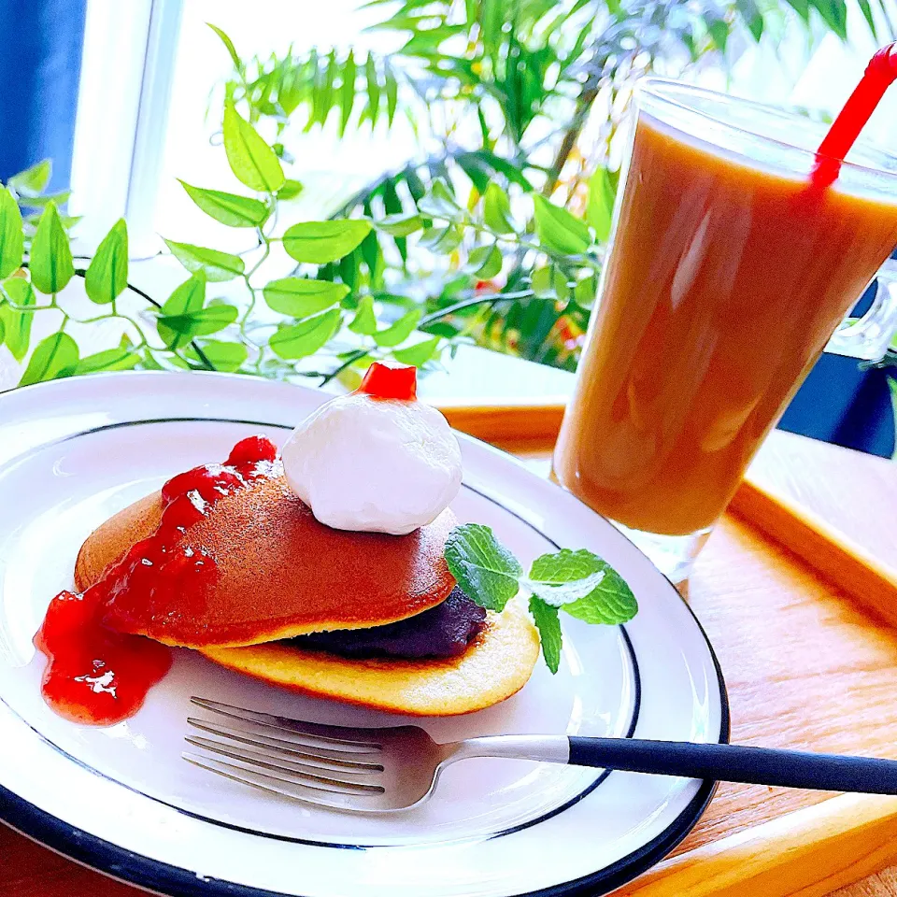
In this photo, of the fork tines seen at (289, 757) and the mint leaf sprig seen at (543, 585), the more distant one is the mint leaf sprig.
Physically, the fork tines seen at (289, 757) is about 5 cm in length.
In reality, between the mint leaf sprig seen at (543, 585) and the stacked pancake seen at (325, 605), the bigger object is the stacked pancake.
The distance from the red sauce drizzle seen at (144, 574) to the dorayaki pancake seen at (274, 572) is 3 cm.
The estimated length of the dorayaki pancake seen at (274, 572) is 9 cm.
